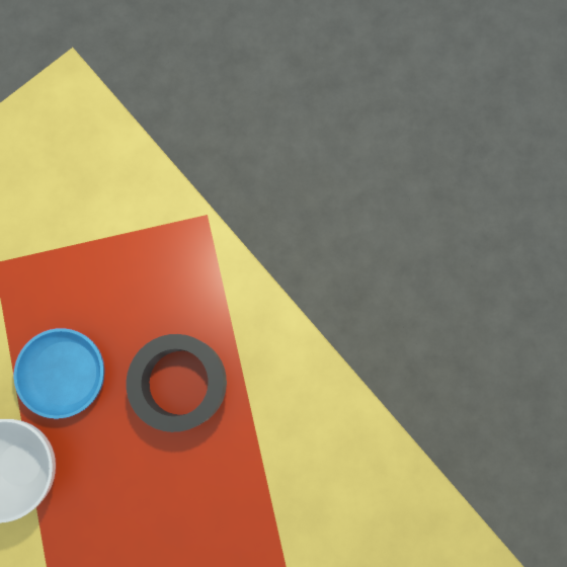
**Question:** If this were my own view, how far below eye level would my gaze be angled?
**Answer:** 81 degrees

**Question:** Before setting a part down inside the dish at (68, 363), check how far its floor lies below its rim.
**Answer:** 0.022 m

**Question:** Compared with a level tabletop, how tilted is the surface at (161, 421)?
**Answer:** 1 degree

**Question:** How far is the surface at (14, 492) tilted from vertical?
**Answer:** 48 degrees

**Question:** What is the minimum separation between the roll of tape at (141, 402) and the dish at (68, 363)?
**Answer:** 0.033 m

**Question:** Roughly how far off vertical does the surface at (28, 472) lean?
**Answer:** 90 degrees

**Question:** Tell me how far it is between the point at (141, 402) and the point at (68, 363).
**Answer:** 0.117 m

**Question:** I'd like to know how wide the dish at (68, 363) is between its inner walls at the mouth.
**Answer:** 0.098 m

